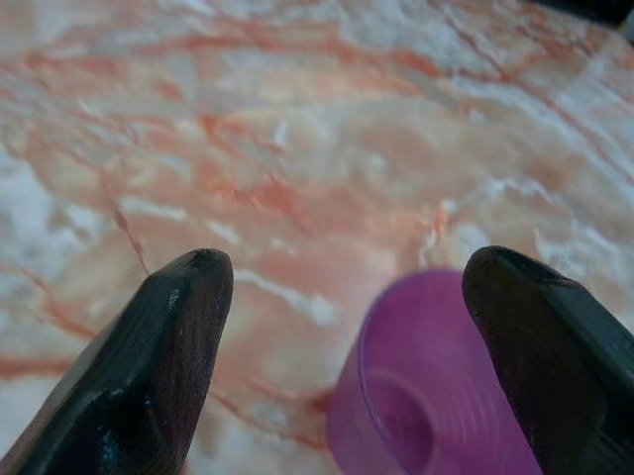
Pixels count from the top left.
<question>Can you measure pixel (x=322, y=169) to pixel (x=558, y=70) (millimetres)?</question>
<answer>Approx. 417 millimetres</answer>
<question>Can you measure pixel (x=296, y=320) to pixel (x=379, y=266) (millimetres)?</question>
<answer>Approx. 64 millimetres</answer>
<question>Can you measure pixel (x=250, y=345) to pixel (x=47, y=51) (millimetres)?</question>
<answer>Approx. 277 millimetres</answer>
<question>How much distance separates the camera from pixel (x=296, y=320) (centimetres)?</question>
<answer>Approx. 20.5 centimetres</answer>
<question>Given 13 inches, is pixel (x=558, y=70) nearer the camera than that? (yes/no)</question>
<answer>No</answer>
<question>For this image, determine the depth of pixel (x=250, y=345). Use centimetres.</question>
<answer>Approx. 19.1 centimetres</answer>
